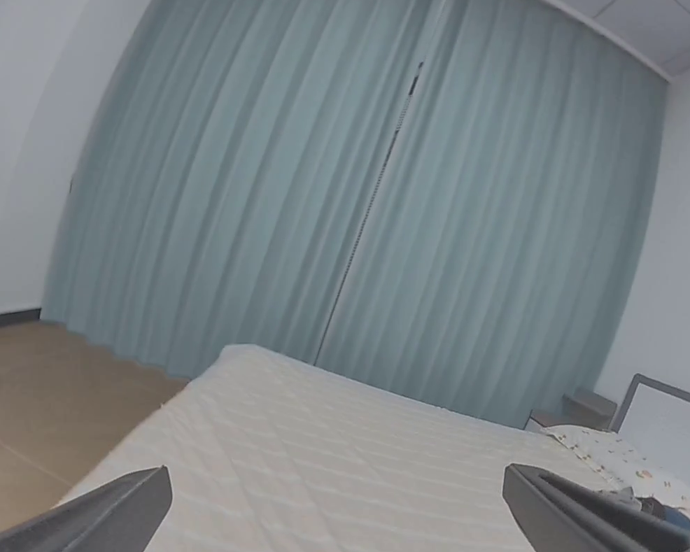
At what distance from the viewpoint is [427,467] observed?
91.4 centimetres

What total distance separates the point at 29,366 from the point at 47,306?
1.919 feet

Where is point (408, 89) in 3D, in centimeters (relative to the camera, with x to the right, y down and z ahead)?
(34.1, -100.3, 183.0)

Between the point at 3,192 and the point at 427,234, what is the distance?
2105mm

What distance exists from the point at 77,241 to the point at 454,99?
88.02 inches

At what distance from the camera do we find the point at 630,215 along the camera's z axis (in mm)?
1932

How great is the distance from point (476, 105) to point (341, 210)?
96.6 cm

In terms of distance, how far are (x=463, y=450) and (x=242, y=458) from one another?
793 mm

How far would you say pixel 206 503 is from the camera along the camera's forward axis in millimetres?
496

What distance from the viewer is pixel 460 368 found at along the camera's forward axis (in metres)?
1.90

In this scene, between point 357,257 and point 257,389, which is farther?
point 357,257

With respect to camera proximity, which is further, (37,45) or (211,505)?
(37,45)

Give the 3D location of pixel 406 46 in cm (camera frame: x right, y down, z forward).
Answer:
(34.3, -127.0, 182.2)

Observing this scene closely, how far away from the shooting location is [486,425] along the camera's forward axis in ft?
4.94

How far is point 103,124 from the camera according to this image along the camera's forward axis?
68.39 inches

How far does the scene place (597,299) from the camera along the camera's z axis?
1.94 m

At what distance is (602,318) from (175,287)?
249.2cm

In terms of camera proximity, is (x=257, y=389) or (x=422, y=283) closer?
(x=257, y=389)

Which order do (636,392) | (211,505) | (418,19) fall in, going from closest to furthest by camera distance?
(211,505)
(636,392)
(418,19)

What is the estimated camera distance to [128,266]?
5.872 ft

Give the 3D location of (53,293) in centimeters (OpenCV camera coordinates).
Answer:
(-168.1, 8.2, 174.3)

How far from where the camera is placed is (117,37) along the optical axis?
1607 mm

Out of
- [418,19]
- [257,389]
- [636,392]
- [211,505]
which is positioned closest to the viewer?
[211,505]
